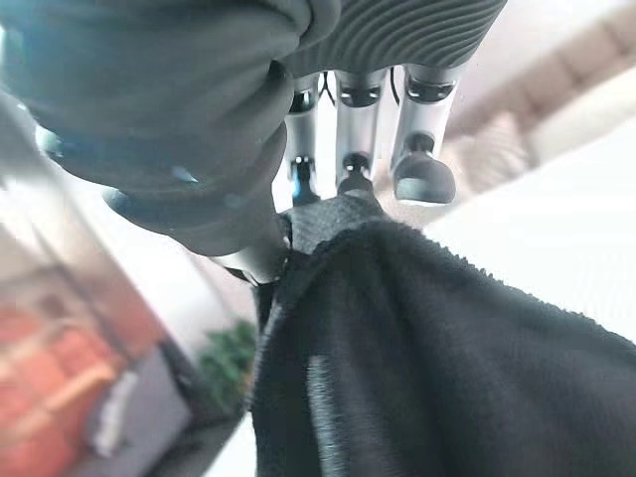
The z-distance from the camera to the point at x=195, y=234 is 7.3 centimeters.
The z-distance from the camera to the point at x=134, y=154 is 5.1 centimeters.
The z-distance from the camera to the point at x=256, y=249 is 8.4 centimeters.
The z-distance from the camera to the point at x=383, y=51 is 10.3 centimeters.
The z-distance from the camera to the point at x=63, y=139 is 4.9 centimeters.
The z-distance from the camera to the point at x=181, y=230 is 7.0 centimeters.
